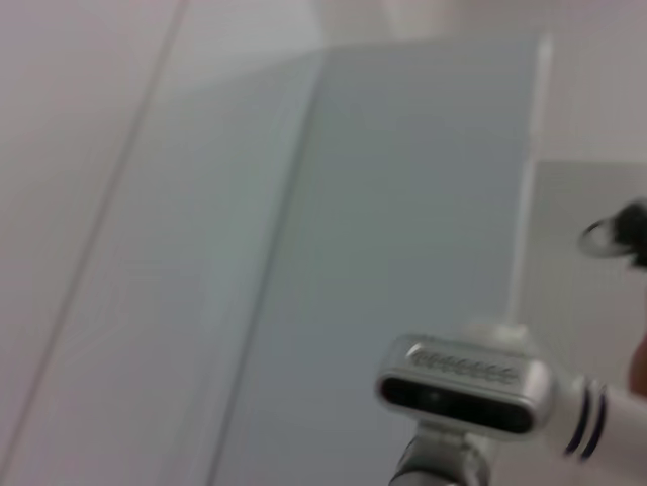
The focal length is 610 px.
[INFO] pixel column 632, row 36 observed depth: 196.3 cm.
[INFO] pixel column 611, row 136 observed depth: 182.7 cm.
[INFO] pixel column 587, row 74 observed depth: 194.3 cm.
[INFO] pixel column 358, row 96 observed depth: 103.6 cm.
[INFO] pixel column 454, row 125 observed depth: 96.5 cm.
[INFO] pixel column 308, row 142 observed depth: 101.9 cm.
